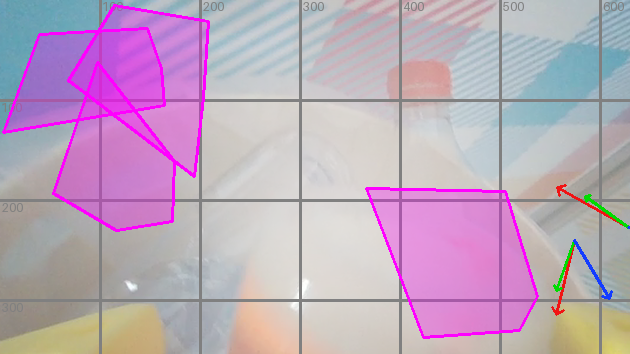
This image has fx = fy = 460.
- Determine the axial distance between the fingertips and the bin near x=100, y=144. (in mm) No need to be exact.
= 77
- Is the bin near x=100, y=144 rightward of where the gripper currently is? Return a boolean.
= False
